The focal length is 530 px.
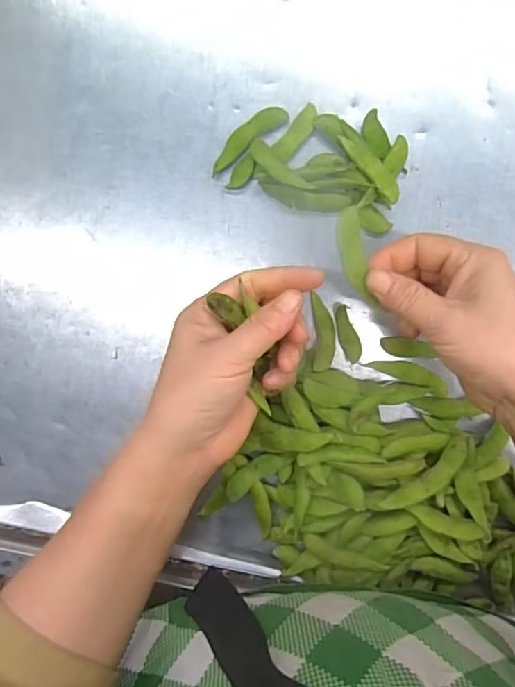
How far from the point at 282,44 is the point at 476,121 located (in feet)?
0.475

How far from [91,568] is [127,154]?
0.899 feet

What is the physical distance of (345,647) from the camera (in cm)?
28.3

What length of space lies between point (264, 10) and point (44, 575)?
0.380 meters

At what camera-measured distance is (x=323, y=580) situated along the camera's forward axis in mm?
391

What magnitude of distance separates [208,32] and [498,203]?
23.5 cm

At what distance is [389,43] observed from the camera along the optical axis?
14.35 inches

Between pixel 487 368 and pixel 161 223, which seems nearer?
pixel 487 368

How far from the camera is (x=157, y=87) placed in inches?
14.73

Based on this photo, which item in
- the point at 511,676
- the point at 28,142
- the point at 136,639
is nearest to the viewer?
the point at 511,676

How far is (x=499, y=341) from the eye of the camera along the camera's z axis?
26.7 centimetres

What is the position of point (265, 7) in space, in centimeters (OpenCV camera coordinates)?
(0.6, -23.3, 36.6)

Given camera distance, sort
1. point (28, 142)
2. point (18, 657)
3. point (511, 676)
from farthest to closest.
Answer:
point (28, 142) > point (511, 676) > point (18, 657)

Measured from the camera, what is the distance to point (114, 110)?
37.8 cm

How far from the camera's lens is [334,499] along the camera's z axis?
375mm

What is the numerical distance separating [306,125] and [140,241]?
144 millimetres

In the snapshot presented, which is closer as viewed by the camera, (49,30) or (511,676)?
(511,676)

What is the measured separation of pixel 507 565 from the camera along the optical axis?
1.236 ft

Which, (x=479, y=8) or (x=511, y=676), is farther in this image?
(x=479, y=8)

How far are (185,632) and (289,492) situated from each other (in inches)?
4.46

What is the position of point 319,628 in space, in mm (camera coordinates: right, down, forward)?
(35, 160, 298)

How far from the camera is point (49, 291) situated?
0.395m

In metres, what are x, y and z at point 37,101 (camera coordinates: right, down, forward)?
(-0.160, -0.176, 0.384)
